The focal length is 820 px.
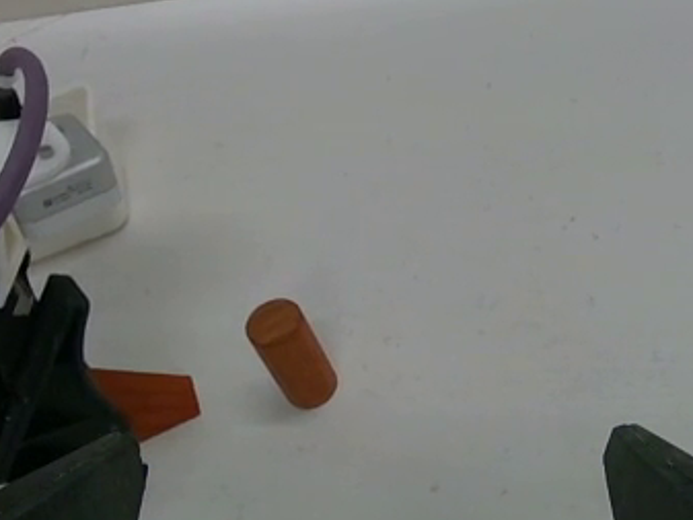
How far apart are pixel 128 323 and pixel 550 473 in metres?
0.273

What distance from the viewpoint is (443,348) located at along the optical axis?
42.2 centimetres

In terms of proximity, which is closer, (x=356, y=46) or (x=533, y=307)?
(x=533, y=307)

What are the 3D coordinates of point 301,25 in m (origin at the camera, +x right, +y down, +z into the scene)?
(-0.035, -0.183, 0.663)

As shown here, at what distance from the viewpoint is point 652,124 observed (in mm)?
485

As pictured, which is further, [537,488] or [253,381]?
[253,381]

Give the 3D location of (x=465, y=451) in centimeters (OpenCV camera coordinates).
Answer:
(5.7, 9.1, 37.9)

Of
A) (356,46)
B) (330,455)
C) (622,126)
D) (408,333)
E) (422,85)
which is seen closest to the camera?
(330,455)

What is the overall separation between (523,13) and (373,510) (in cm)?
38.4

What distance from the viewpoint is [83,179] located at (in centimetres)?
51.9

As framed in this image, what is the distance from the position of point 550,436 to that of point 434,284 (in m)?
0.116

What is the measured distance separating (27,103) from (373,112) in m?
0.288

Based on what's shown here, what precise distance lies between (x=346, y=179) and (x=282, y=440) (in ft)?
0.616

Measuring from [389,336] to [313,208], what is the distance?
12.0 centimetres

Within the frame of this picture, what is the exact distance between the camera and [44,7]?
0.790m

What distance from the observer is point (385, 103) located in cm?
57.0

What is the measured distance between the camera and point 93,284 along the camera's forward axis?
53.2 cm

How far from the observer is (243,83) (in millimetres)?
634

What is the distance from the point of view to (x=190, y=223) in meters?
0.546

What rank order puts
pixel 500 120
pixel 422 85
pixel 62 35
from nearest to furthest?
pixel 500 120, pixel 422 85, pixel 62 35

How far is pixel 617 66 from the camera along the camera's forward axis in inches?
20.79

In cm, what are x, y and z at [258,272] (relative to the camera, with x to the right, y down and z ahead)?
(-5.3, 0.8, 49.8)

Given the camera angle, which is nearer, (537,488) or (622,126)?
(537,488)
